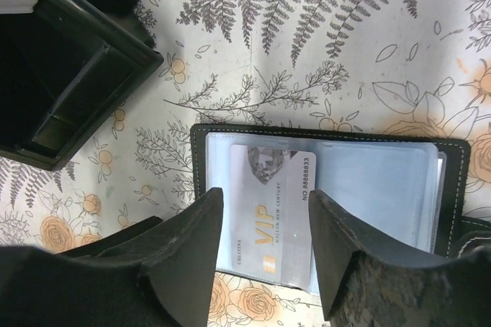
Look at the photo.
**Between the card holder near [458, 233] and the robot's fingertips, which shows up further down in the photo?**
In the photo, the card holder near [458, 233] appears further down.

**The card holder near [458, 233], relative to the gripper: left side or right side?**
Confirmed: right.

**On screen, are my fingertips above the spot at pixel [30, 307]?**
Yes.

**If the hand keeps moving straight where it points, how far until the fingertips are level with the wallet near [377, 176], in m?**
About 0.020 m along the axis.

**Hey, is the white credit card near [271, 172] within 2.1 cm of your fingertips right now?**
No.

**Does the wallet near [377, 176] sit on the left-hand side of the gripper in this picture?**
No.

